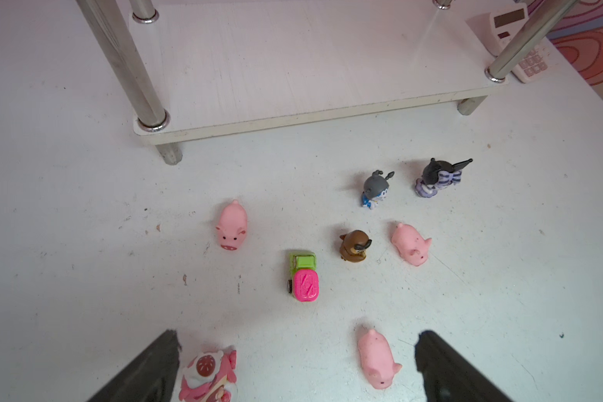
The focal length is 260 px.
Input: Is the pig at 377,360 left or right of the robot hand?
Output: Right.
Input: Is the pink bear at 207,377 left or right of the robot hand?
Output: Left.
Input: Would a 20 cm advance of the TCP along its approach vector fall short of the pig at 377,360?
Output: No.
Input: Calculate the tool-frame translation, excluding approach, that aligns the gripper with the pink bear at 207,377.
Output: 2.5 in left, 4.1 in down.
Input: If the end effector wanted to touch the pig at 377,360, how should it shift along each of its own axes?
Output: 3.0 in right, 5.8 in down, 3.6 in forward.
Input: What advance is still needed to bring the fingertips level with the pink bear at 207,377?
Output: About 2.0 in.
